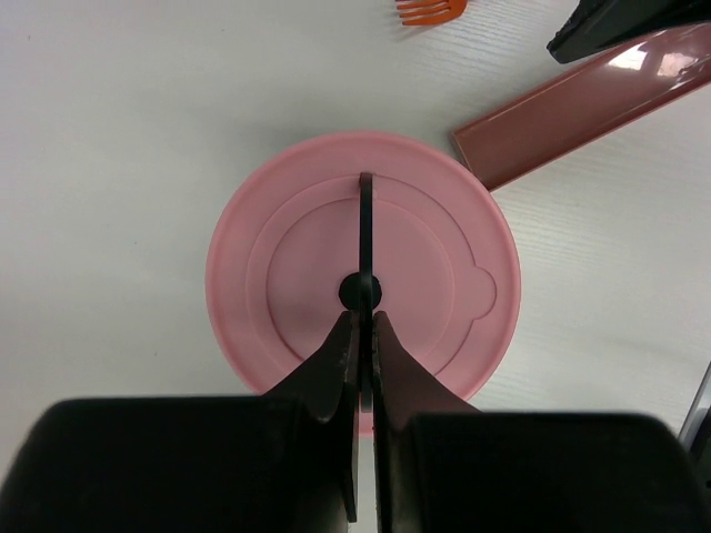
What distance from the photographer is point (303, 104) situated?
0.983 feet

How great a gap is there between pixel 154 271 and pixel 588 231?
0.32m

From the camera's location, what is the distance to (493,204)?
0.521 feet

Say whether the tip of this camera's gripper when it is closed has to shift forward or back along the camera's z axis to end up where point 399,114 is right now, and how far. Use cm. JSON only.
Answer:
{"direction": "forward", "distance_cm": 14.7}

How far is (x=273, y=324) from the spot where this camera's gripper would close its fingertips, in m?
0.04

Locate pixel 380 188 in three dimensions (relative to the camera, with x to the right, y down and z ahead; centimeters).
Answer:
(0.7, -2.9, 16.0)

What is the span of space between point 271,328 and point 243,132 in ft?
0.61

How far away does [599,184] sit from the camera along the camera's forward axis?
0.30 meters

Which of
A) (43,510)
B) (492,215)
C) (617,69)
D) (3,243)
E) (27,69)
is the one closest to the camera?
(43,510)

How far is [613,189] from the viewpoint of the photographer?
0.30 meters

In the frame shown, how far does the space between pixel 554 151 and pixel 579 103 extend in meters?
0.03

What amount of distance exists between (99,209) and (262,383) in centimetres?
23.5

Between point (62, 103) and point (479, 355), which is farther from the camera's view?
point (62, 103)

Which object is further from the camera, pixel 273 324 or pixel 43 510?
pixel 273 324

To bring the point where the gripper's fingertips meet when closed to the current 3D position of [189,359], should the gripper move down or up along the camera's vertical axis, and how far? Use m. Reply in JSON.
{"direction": "down", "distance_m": 0.053}

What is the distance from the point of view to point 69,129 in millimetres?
313

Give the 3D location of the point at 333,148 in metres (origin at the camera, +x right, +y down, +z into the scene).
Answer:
(-0.010, -0.043, 0.156)

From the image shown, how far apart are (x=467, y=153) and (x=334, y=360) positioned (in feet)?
0.76

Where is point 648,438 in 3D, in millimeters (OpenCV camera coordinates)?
(21, 13, 32)

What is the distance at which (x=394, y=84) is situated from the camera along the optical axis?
0.29 meters

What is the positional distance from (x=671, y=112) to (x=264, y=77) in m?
0.27

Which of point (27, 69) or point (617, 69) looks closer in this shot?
point (617, 69)

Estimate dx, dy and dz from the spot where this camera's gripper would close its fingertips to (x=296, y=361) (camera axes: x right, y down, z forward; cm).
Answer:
(-2.7, 1.8, 2.3)

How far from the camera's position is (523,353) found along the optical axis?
1.057ft

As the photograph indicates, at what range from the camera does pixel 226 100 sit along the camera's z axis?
11.90 inches

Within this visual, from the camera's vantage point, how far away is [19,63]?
0.31m

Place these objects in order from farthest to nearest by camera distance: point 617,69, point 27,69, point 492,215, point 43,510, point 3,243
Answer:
point 3,243 > point 27,69 > point 617,69 > point 492,215 > point 43,510
